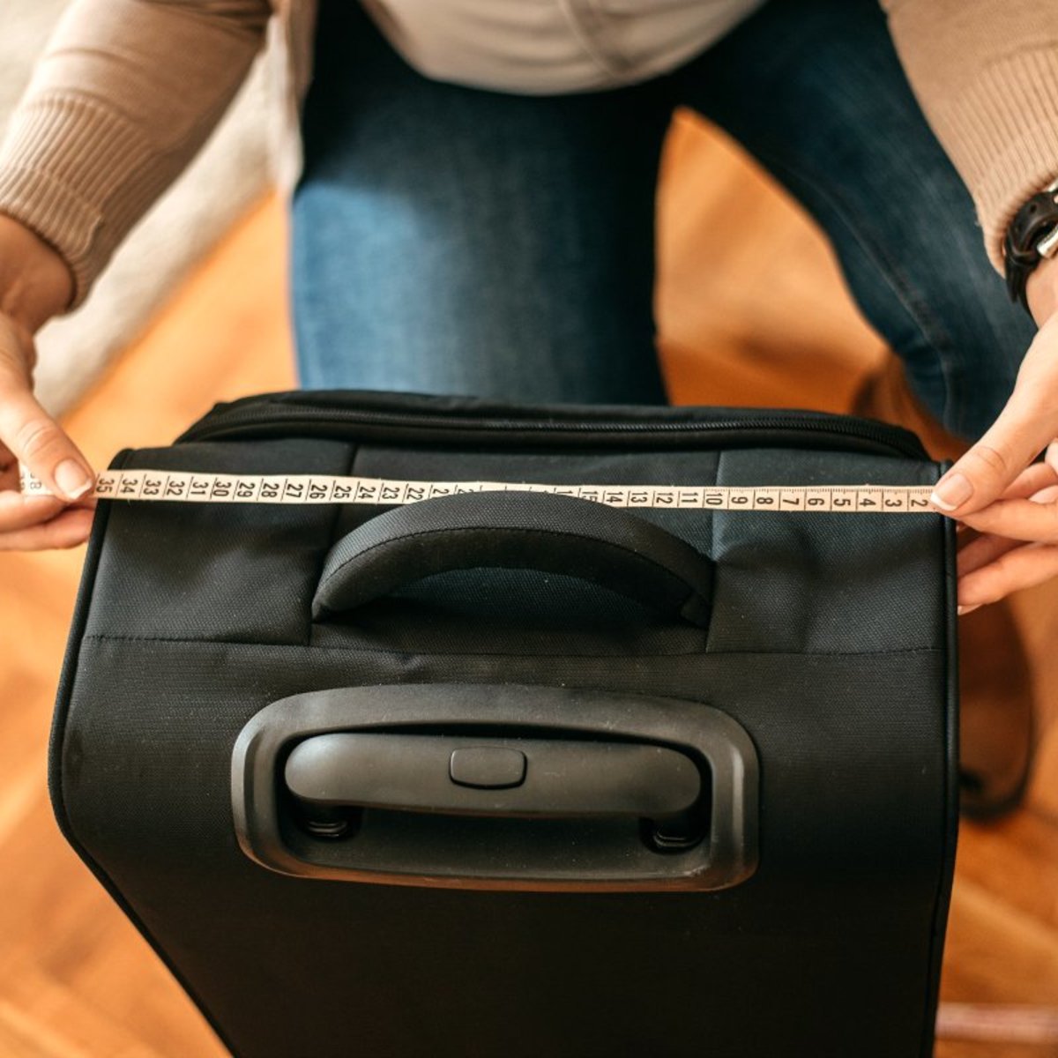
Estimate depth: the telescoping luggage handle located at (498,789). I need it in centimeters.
71.9 centimeters
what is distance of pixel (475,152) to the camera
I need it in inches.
41.5 inches
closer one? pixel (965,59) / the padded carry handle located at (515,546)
the padded carry handle located at (515,546)
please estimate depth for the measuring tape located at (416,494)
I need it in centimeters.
79.5 centimeters
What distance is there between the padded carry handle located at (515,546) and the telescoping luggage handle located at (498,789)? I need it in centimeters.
9.3 centimeters
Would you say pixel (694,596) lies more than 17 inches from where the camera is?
yes
